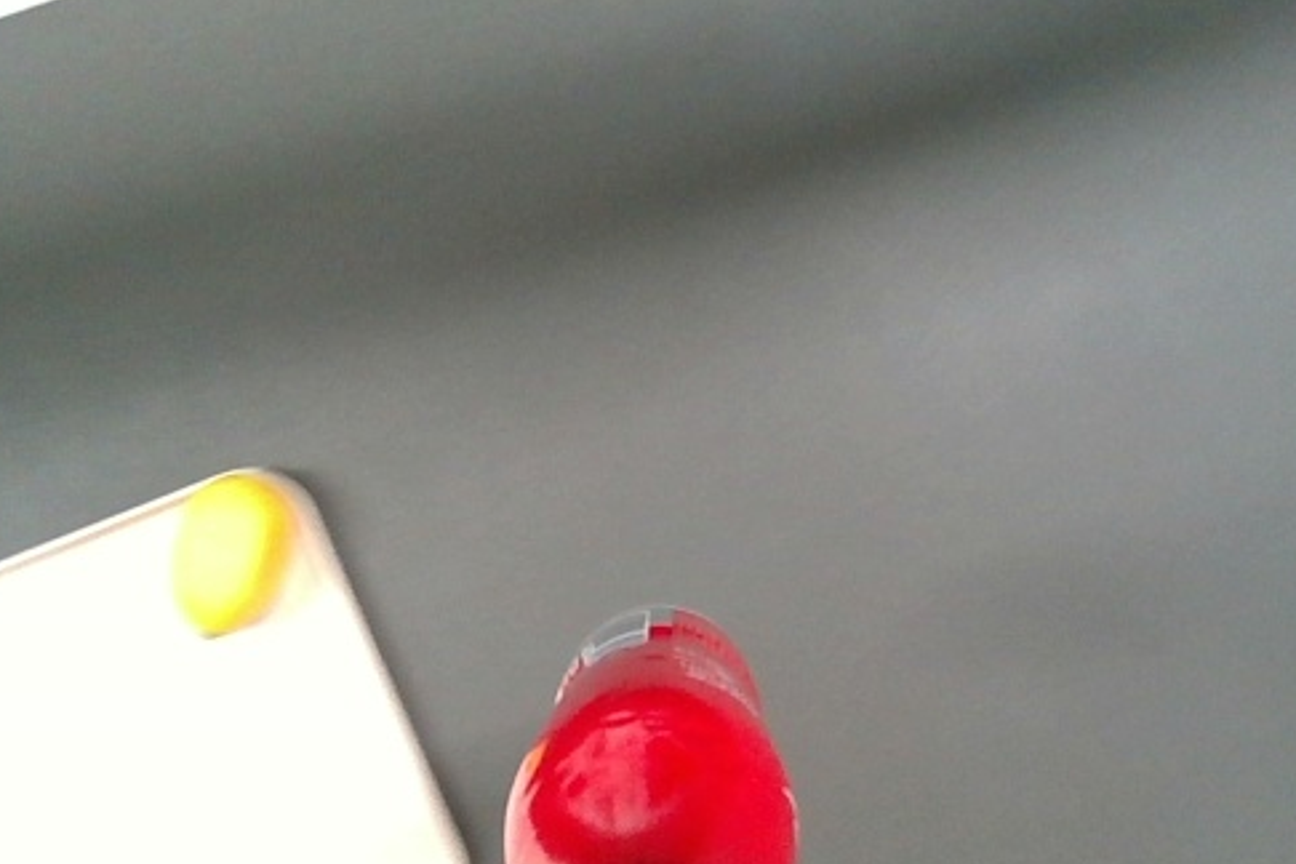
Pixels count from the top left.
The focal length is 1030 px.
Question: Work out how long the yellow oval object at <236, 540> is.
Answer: 0.074 m

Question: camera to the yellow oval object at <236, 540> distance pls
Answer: 0.480 m

